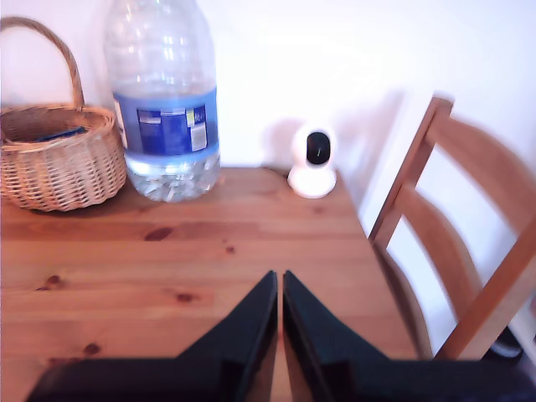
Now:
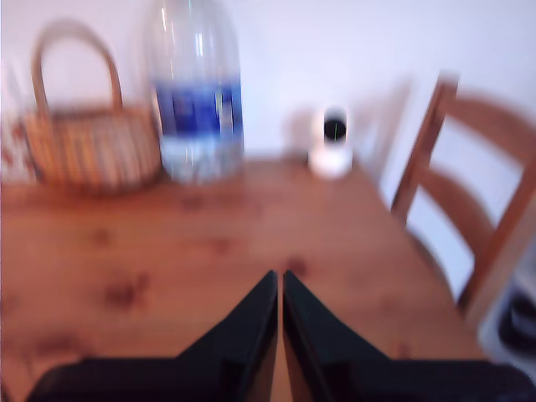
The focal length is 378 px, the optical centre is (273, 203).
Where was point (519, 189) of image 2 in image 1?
[512, 256]
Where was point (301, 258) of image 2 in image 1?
hidden
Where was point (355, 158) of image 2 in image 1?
[338, 175]
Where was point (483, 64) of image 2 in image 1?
[480, 86]
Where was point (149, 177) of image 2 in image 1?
[112, 194]
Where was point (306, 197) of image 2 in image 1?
[283, 227]
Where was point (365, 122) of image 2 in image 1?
[351, 139]
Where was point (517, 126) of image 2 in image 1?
[514, 178]
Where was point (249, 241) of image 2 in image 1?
[216, 288]
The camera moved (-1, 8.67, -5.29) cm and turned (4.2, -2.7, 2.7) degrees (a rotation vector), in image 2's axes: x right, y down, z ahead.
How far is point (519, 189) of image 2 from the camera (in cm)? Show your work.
In image 1: (512, 256)
Lens distortion: small
With the camera's turn undone = (512, 256) rotated by (-4.2, 2.7, -2.7) degrees = (544, 274)
Parallax in y = 274 - 189 = 85 px
Pixels from centre = 274 - 203 = 71 px
Depth = (focal length * move down - pixels from centre * move ahead) / parallax = (378 * 8.67 - 71 * (-5.29)) / 85 = (3277.26 - (-375.59)) / 85 = 3652.85 / 85 = 43.0 cm
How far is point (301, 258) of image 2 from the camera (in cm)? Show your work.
In image 1: hidden, so can't triangulate
Depth by eye ~ 47.0 cm
